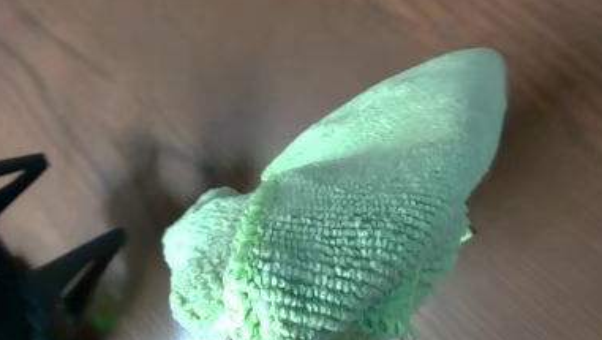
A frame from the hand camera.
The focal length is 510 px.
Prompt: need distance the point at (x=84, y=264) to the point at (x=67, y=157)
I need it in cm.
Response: 19.9

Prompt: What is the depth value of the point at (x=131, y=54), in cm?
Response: 46.8

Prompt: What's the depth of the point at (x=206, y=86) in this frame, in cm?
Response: 44.0

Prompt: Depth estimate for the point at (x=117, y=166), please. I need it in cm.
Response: 46.0

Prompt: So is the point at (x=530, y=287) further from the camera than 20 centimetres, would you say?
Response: yes

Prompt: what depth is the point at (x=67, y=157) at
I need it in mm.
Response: 479

